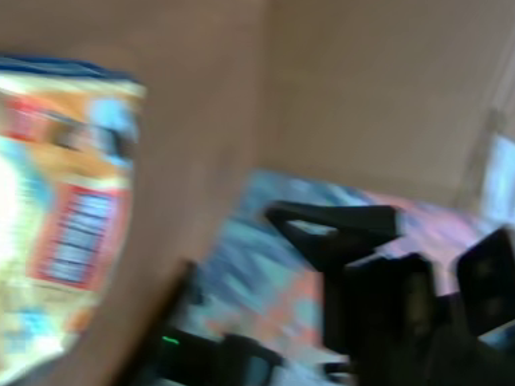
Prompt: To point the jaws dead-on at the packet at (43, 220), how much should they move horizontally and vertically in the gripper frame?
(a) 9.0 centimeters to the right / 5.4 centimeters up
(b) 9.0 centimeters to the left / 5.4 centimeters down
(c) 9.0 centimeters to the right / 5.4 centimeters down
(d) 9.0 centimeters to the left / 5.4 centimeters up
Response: (b)

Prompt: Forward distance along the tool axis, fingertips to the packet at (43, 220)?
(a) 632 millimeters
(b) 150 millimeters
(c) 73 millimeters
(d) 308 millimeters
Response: (b)

